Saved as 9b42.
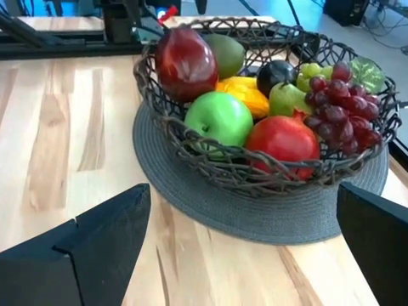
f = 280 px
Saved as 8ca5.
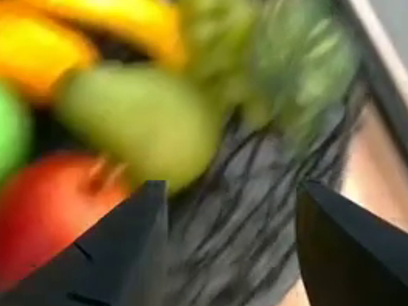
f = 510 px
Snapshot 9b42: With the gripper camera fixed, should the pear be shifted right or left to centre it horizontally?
left

